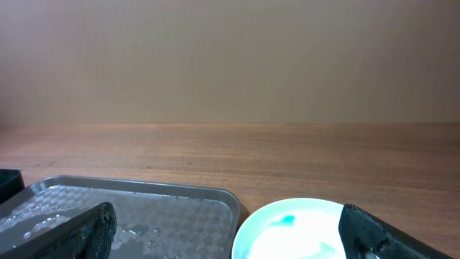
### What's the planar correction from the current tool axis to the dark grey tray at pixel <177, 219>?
left by 0.075 meters, down by 0.192 meters

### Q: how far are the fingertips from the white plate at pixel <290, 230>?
0.243 meters

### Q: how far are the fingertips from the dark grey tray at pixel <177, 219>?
0.277 meters

